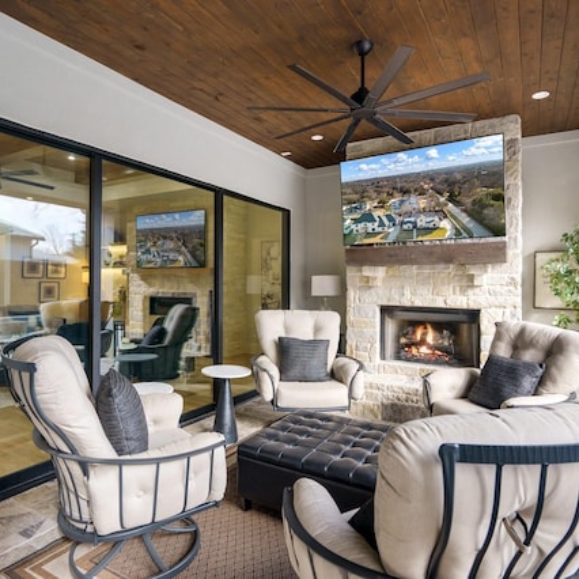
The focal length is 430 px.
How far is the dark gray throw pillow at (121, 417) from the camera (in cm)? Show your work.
Endpoints: (108, 370), (134, 454)
True size ~ 37.3 cm
Size in the image = sqrt((134 - 108)**2 + (454 - 370)**2) = 88 px
Distance from the camera = focal length * true size / size in the image = 430 * 37.3 / 88 = 182.3 cm
